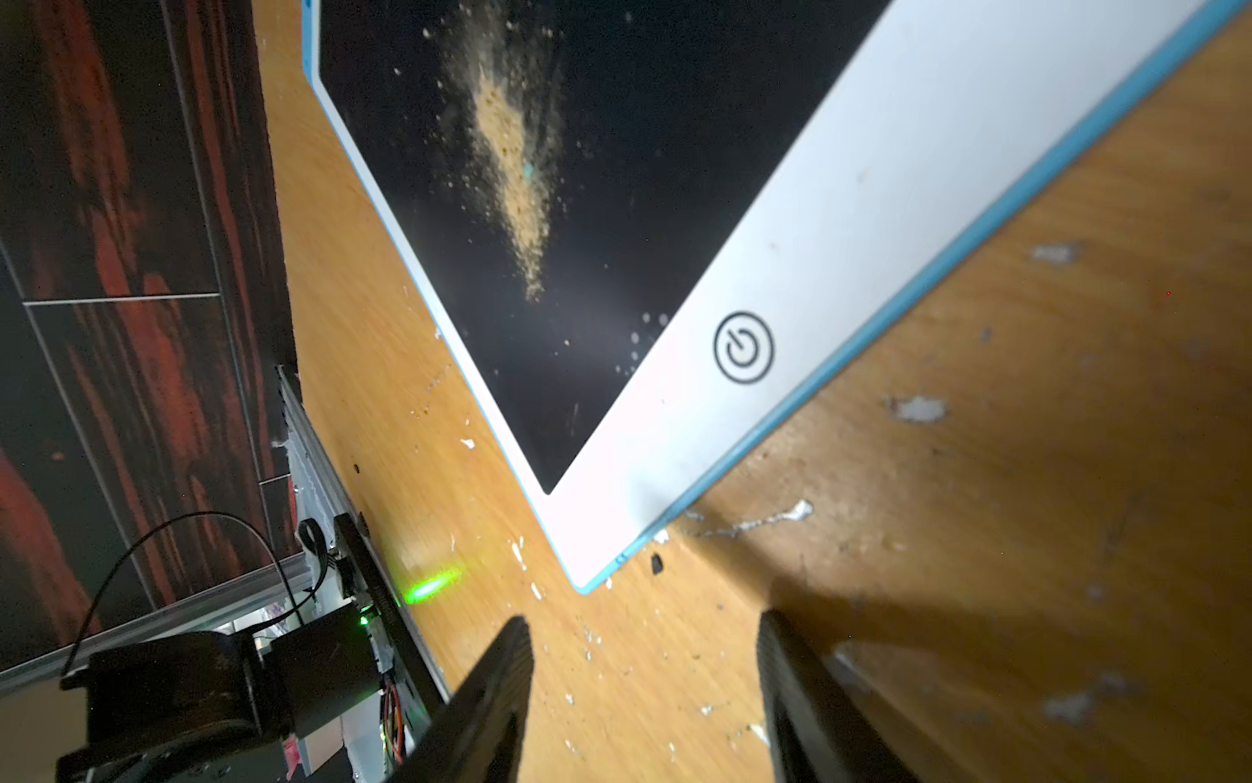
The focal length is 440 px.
The real width of the round button located at (741, 340) is roughly 1.2cm.
